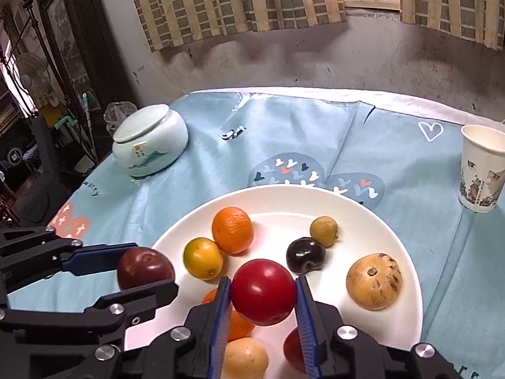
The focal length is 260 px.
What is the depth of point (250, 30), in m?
0.733
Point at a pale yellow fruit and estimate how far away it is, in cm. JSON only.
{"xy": [245, 361], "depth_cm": 15.7}
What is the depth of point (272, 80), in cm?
96.9
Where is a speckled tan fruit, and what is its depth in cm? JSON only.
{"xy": [373, 281], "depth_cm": 17.8}
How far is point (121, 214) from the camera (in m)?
0.349
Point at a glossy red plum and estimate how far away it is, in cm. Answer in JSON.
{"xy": [263, 291], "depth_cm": 10.1}
